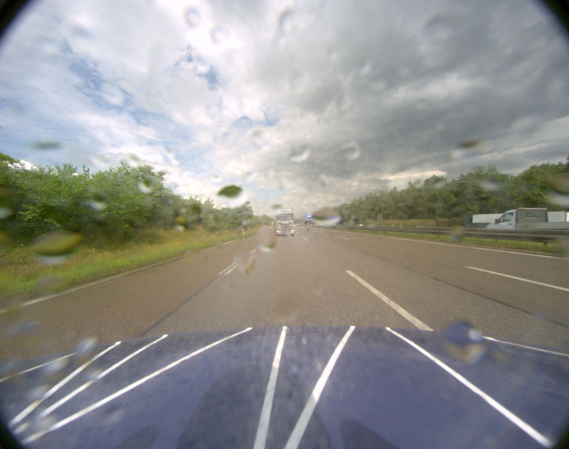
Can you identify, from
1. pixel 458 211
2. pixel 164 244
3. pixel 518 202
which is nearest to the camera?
pixel 164 244

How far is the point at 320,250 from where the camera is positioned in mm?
11864

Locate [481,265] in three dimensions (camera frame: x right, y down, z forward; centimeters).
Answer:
(676, 135, 689)

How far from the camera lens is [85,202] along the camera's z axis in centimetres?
1312

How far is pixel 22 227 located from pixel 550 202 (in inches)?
2798

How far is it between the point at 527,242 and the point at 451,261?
175 inches

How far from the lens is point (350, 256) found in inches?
386

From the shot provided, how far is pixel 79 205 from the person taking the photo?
12.1m

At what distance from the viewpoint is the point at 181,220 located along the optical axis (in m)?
25.9

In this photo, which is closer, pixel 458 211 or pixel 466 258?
pixel 466 258

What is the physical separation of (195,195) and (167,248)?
2243cm

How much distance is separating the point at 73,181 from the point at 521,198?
2721 inches

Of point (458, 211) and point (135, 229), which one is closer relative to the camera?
point (135, 229)

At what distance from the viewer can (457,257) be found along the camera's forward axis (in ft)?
28.3

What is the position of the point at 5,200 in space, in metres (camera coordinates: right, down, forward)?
(-16.01, -1.53, 11.42)

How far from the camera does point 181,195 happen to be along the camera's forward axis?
31245 millimetres

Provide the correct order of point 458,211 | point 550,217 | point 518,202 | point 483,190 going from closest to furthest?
1. point 550,217
2. point 518,202
3. point 483,190
4. point 458,211

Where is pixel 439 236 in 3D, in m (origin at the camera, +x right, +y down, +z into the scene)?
(10.99, 0.68, 14.26)

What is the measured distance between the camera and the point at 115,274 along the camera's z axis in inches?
286

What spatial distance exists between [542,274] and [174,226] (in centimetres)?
2904

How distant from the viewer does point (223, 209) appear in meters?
49.4

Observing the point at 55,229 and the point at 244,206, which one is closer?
the point at 55,229

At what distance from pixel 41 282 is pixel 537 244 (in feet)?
61.6
